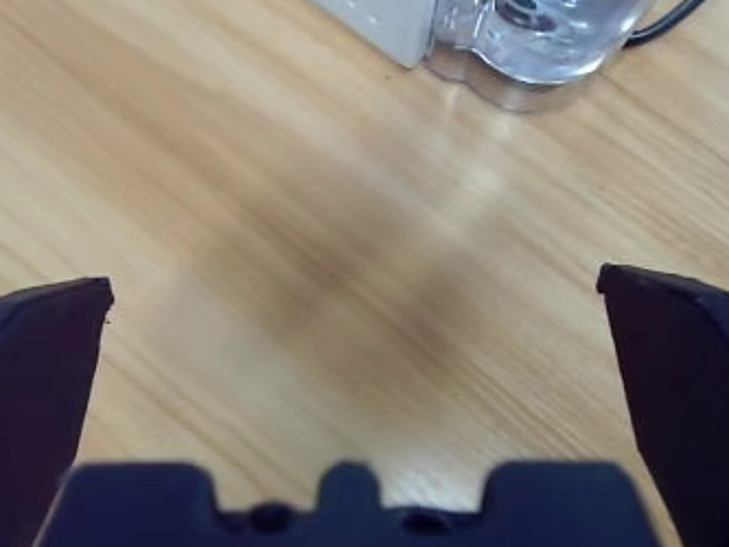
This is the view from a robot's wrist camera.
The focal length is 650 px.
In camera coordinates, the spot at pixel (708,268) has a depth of 27.8cm.
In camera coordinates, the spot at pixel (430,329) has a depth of 27.2cm.
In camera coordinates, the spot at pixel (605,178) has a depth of 28.8cm.
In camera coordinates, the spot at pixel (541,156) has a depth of 29.0cm.
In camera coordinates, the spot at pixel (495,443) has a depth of 26.1cm.
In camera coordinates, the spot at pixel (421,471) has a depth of 25.7cm.
